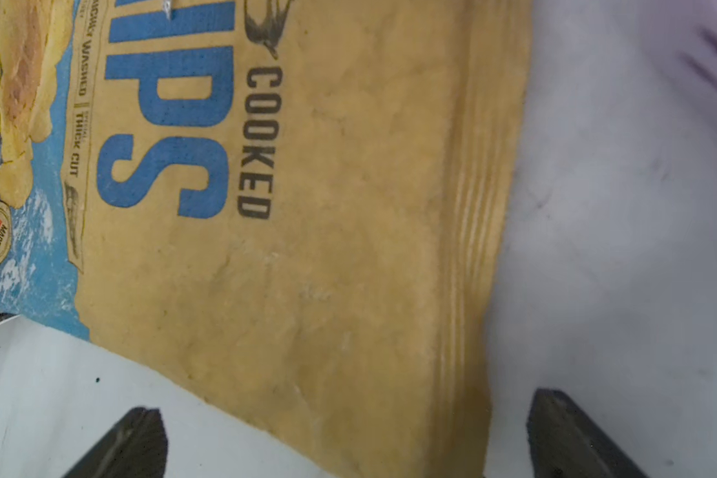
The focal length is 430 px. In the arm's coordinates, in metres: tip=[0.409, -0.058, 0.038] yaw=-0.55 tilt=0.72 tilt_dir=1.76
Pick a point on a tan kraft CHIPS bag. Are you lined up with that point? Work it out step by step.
Tan kraft CHIPS bag: pixel (219, 72)
Where the gripper would land, going straight down: (331, 414)
Offset right in the image ≈ -0.035 m
Offset up in the image ≈ 0.078 m
Image right, in the arm's axes = (cos(yaw), sin(yaw)) = (cos(-0.55), sin(-0.55)) = (0.853, -0.523)
Image up, in the arm's axes = (-sin(yaw), cos(yaw)) = (0.523, 0.853)
Move = offset right × image right + offset up × image up = -0.035 × (0.853, -0.523) + 0.078 × (0.523, 0.853) = (0.011, 0.085) m
Goal = tip + move = (0.409, -0.058) + (0.011, 0.085) = (0.420, 0.027) m
Length of the move = √(0.011² + 0.085²) = 0.086 m
Lined up (within 0.02 m)? 0.086 ≥ 0.02, so no
